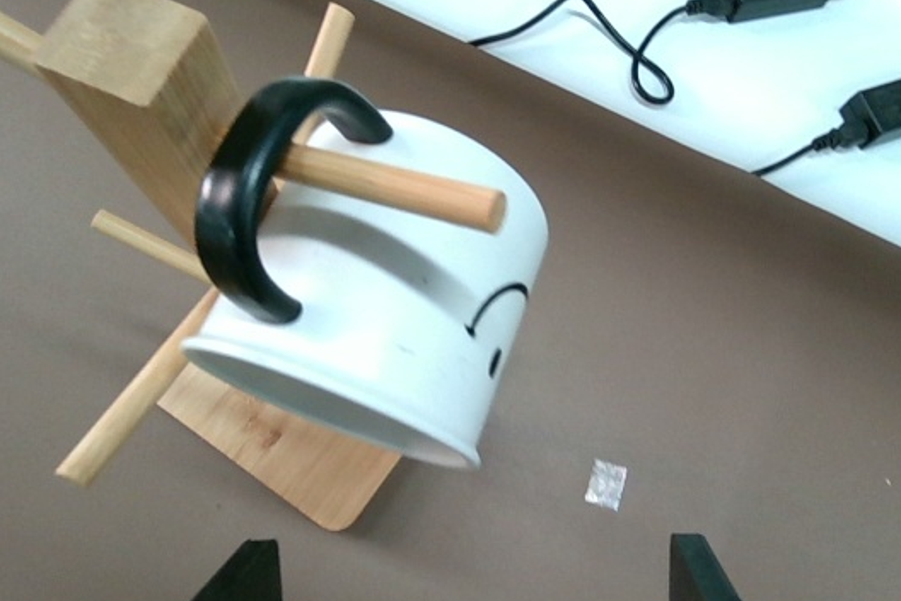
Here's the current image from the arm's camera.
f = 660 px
(1) What's the forward offset of the cup from the fingertips along the tool axis?
Solution: around 1.2 cm
(2) The gripper should point straight at the cup. How far must it move in each in-plane direction?
Solution: 2.1 cm to the left and 5.8 cm up
(3) how far sideways is the small shiny scrap from the tool tip
Solution: 6.8 cm to the right
